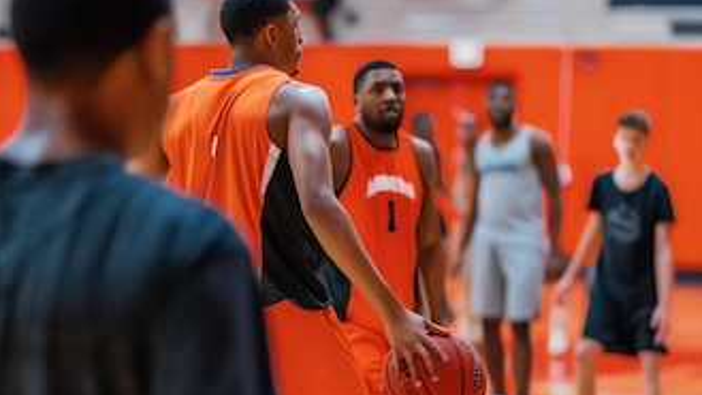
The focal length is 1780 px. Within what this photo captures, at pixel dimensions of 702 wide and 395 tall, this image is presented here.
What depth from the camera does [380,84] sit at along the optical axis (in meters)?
6.15

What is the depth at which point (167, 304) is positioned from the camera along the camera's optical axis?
179 cm

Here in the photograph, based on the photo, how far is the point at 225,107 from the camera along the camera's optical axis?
193 inches

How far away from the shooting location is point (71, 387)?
72.1 inches

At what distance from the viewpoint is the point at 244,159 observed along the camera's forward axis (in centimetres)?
491

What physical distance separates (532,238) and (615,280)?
4.81ft

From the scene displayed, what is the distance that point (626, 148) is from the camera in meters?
8.75

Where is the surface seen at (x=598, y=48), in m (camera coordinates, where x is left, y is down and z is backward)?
(-2.75, -1.66, -19.85)

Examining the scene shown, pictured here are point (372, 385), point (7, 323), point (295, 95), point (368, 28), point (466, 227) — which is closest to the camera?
point (7, 323)

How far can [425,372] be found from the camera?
4801 millimetres

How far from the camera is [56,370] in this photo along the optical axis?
1832 millimetres

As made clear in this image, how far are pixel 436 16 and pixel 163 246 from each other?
19.6 metres

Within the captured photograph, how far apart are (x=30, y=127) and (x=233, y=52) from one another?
120 inches

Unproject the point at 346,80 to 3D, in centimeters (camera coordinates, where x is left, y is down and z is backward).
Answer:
(5, -135, -2058)

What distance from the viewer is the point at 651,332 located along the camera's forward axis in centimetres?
856

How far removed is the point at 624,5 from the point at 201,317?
18.8 metres

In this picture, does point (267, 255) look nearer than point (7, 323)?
No

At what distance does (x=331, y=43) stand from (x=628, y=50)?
142 inches

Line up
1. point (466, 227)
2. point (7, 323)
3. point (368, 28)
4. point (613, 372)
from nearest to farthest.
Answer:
point (7, 323) → point (466, 227) → point (613, 372) → point (368, 28)

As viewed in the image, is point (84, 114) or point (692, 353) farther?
point (692, 353)

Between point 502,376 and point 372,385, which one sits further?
point 502,376

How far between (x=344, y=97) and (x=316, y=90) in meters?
15.4

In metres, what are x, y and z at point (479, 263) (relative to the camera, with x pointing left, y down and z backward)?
(-0.73, 0.37, -10.08)
